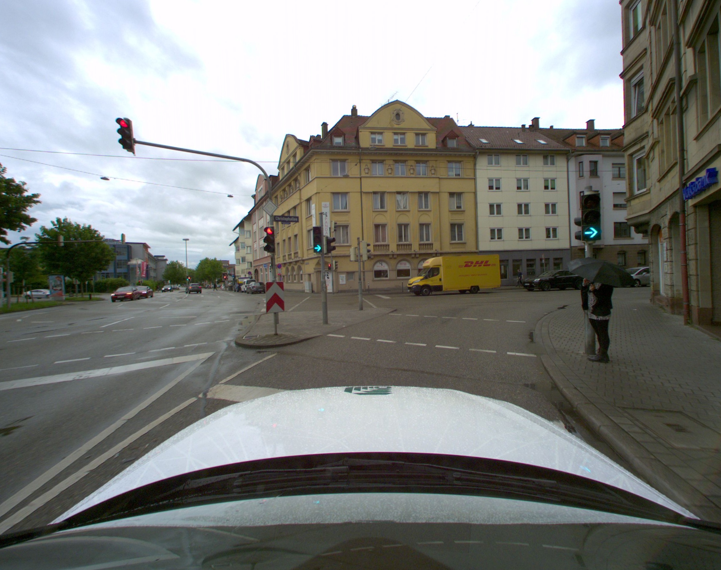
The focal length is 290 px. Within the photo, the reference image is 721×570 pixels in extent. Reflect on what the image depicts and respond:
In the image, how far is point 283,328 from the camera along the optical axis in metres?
8.46

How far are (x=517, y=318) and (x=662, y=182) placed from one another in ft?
22.1

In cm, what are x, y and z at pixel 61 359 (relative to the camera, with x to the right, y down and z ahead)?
(-605, 148, 598)

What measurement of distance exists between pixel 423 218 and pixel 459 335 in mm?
23187

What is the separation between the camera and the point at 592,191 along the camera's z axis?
196 inches

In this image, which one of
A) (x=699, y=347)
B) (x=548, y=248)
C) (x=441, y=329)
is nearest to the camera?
(x=699, y=347)

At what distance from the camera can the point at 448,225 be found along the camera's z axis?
29.3 meters

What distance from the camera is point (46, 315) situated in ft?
54.3

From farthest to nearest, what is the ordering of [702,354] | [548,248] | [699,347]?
[548,248] → [699,347] → [702,354]

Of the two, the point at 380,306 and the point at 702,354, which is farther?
the point at 380,306

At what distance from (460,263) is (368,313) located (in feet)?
40.2

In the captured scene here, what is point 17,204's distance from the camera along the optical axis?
2046 centimetres

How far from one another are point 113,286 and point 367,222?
206ft

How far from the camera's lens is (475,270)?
69.6 ft

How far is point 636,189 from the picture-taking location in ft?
40.7

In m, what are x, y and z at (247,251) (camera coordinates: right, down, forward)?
(-22.92, -6.77, 58.80)

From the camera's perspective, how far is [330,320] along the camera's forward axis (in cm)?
988

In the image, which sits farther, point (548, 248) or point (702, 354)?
point (548, 248)

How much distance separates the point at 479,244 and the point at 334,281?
1549 cm

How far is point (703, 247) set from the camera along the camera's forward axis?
6918 mm

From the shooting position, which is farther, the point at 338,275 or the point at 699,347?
the point at 338,275

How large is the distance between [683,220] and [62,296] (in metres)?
50.5

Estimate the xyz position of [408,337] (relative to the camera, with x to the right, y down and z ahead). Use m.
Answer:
(1.22, 1.28, 7.20)
